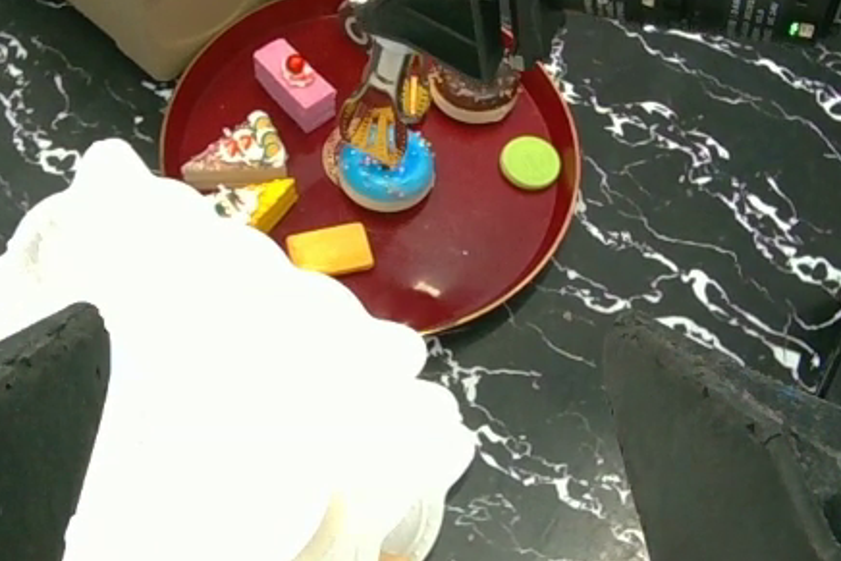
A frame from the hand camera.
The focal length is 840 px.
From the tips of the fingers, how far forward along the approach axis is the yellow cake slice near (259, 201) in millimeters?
approximately 288 millimeters

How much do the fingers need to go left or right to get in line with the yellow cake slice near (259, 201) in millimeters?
left: 70 millimeters

